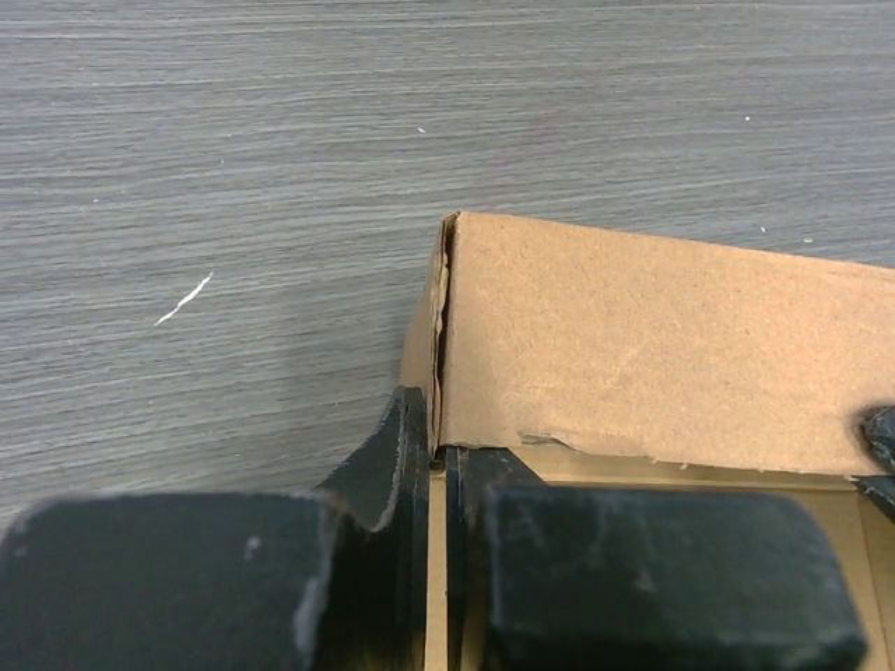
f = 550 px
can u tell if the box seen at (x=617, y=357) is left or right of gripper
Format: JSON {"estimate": "right"}
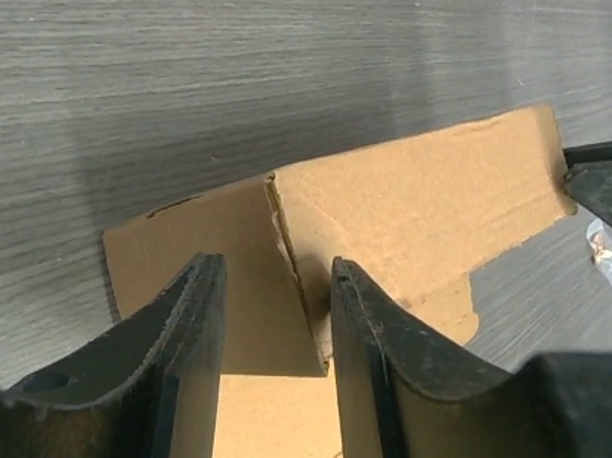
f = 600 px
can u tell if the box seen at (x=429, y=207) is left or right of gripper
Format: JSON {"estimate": "right"}
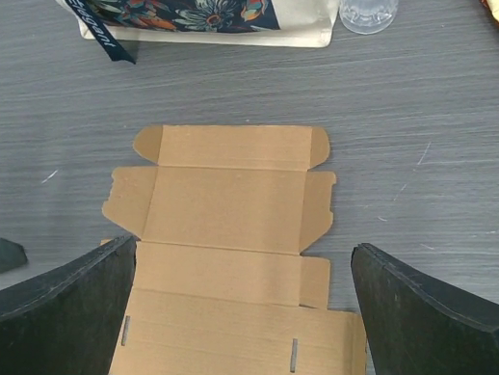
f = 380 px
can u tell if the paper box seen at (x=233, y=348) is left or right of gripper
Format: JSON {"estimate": "left"}
